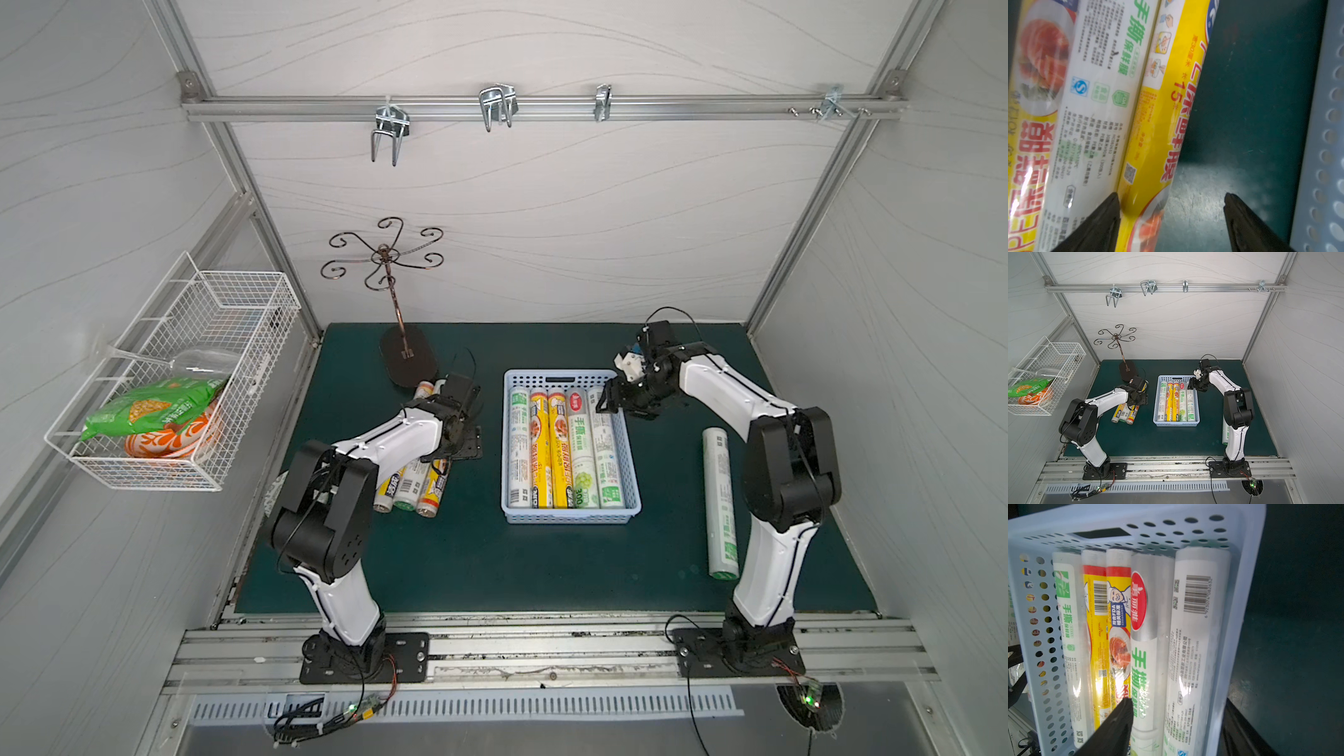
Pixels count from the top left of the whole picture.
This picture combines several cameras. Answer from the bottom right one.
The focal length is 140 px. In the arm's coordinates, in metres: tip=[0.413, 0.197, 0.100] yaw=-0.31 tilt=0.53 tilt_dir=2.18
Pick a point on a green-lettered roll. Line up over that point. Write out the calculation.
Green-lettered roll: at (1146, 668)
Spot straight below the gripper: (1191, 683)
Offset right in the picture ≈ -0.049 m
Offset up in the picture ≈ 0.004 m
Picture right, in the arm's axes = (cos(yaw), sin(yaw)) = (cos(-0.31), sin(-0.31)) = (0.952, -0.305)
Picture up, in the arm's axes = (-sin(yaw), cos(yaw)) = (0.305, 0.952)
Move = offset right × picture right + offset up × picture up = -0.049 × (0.952, -0.305) + 0.004 × (0.305, 0.952) = (-0.045, 0.019) m
Target = tip + move = (0.413, 0.197) + (-0.045, 0.019) = (0.368, 0.216) m
Length of the move = √((-0.045)² + 0.019²) = 0.049 m
Lined up to begin with (within 0.02 m)? 0.049 ≥ 0.02, so no
